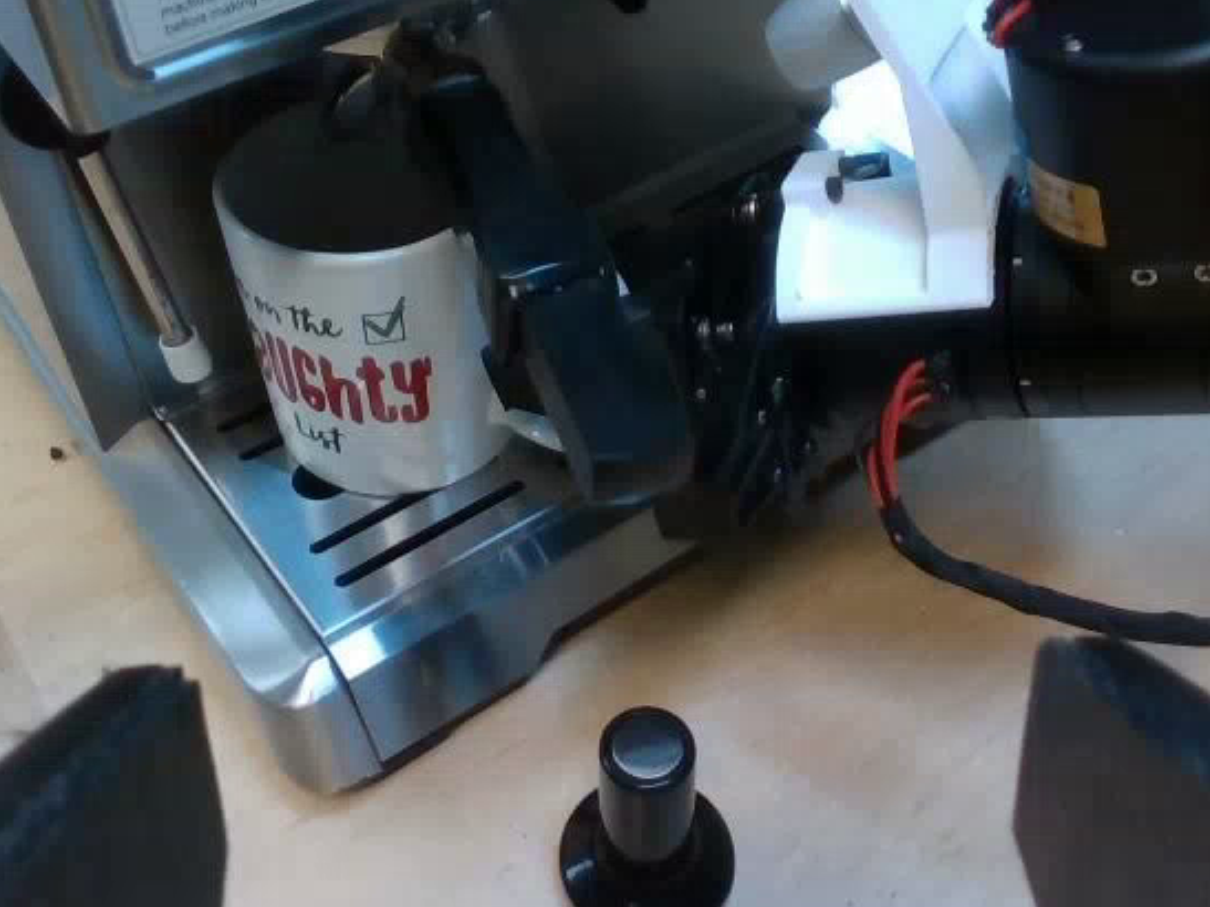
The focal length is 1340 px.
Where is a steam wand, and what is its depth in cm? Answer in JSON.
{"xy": [153, 288], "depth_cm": 38.8}
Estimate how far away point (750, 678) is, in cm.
42.8
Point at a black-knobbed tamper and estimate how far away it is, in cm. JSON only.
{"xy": [647, 828], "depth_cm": 34.3}
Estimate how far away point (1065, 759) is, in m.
0.110
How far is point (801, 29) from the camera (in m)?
0.307
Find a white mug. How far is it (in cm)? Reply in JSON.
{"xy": [330, 321], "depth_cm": 35.5}
